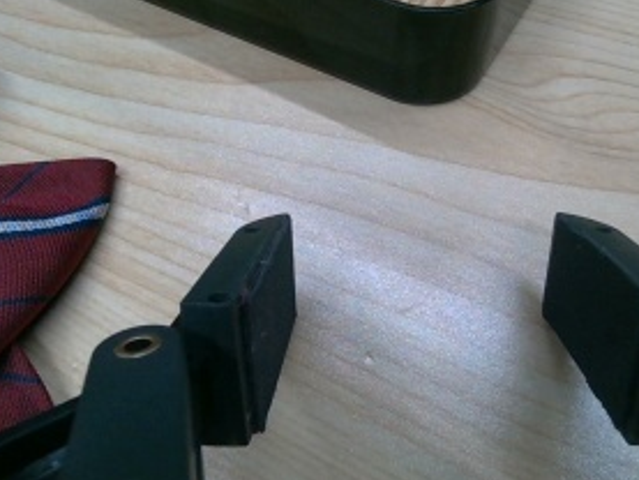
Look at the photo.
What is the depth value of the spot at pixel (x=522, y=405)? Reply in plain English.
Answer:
The distance from the camera to the spot at pixel (x=522, y=405) is 9.7 cm.
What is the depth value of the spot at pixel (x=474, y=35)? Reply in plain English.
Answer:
The distance from the camera to the spot at pixel (x=474, y=35) is 11.4 cm.
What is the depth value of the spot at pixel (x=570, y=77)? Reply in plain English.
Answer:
The distance from the camera to the spot at pixel (x=570, y=77) is 13.5 cm.
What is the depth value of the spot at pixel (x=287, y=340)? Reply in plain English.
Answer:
The distance from the camera to the spot at pixel (x=287, y=340) is 10.4 cm.
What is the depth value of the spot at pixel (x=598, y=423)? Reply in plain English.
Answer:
The distance from the camera to the spot at pixel (x=598, y=423) is 9.3 cm.
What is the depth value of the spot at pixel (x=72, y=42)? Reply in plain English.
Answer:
The distance from the camera to the spot at pixel (x=72, y=42) is 16.1 cm.
